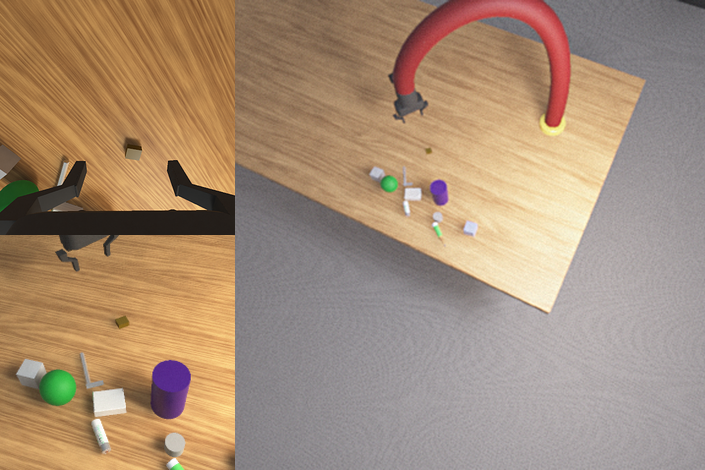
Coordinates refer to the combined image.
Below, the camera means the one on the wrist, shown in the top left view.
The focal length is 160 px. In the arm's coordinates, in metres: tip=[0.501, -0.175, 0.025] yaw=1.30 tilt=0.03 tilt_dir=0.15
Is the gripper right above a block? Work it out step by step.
Block: pixel (133, 152)
Going straight down, the gripper lands at: (125, 109)
Offset right in the picture ≈ 0.011 m
Offset up in the picture ≈ -0.062 m
Picture right, in the arm's axes = (cos(yaw), sin(yaw)) = (cos(1.30), sin(1.30)) = (0.267, 0.964)
Picture up, in the arm's axes = (-sin(yaw), cos(yaw)) = (-0.964, 0.267)
Move = offset right * picture right + offset up * picture up = 0.011 * (0.267, 0.964) + (-0.062) * (-0.964, 0.267) = (0.063, -0.006) m
New position = tip + move = (0.501, -0.175) + (0.063, -0.006) = (0.564, -0.181) m
Distance to move = sqrt(0.063^2 + (-0.006)^2) = 0.063 m
Lined up (within 0.02 m)? 0.063 >= 0.02, so no
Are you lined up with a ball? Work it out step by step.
Ball: pixel (12, 194)
Going straight down, the gripper lands at: (125, 109)
Offset right in the picture ≈ -0.155 m
Offset up in the picture ≈ -0.108 m
Picture right, in the arm's axes = (cos(yaw), sin(yaw)) = (cos(1.30), sin(1.30)) = (0.267, 0.964)
Picture up, in the arm's axes = (-sin(yaw), cos(yaw)) = (-0.964, 0.267)
Move = offset right * picture right + offset up * picture up = -0.155 * (0.267, 0.964) + (-0.108) * (-0.964, 0.267) = (0.063, -0.178) m
New position = tip + move = (0.501, -0.175) + (0.063, -0.178) = (0.564, -0.353) m
Distance to move = sqrt(0.063^2 + (-0.178)^2) = 0.189 m
Lined up (within 0.02 m)? 0.189 >= 0.02, so no
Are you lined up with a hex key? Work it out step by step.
Hex key: pixel (62, 172)
Going straight down, the gripper lands at: (125, 109)
Offset right in the picture ≈ -0.097 m
Offset up in the picture ≈ -0.101 m
Picture right, in the arm's axes = (cos(yaw), sin(yaw)) = (cos(1.30), sin(1.30)) = (0.267, 0.964)
Picture up, in the arm's axes = (-sin(yaw), cos(yaw)) = (-0.964, 0.267)
Move = offset right * picture right + offset up * picture up = -0.097 * (0.267, 0.964) + (-0.101) * (-0.964, 0.267) = (0.071, -0.120) m
New position = tip + move = (0.501, -0.175) + (0.071, -0.120) = (0.572, -0.295) m
Distance to move = sqrt(0.071^2 + (-0.120)^2) = 0.139 m
Lined up (within 0.02 m)? 0.139 >= 0.02, so no
